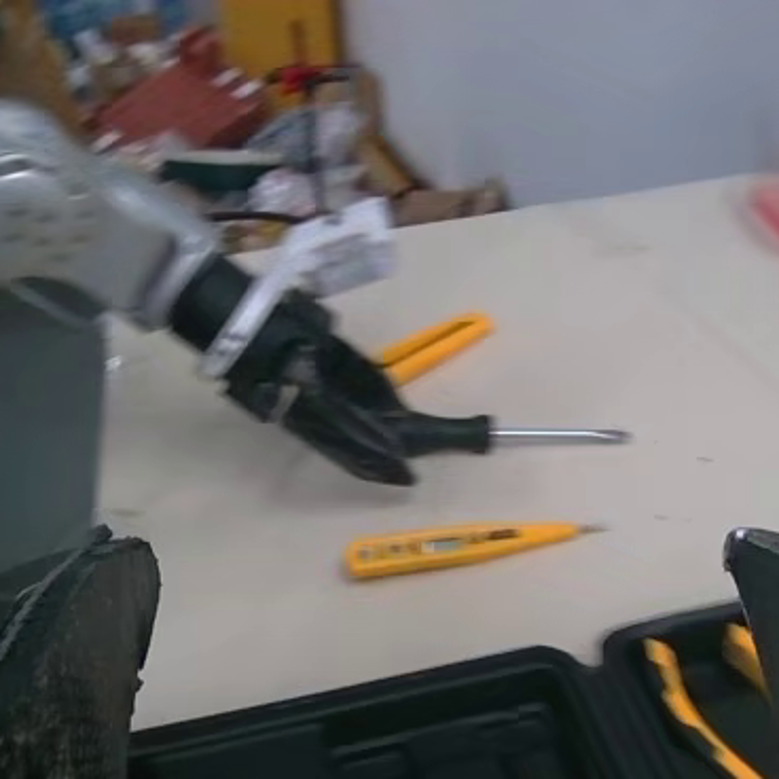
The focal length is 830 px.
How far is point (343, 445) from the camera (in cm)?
40.1
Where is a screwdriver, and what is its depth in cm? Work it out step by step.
Location: (479, 540)
Opposite edges: (345, 560), (603, 528)
Size in pixels = √((603 - 345)² + (560 - 528)²) = 260 px
Physical size ≈ 12.5 cm
Depth = focal length × physical size / size in pixels = 830 × 12.5 / 260 = 39.9 cm
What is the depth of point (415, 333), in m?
0.534
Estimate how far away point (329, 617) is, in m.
0.364
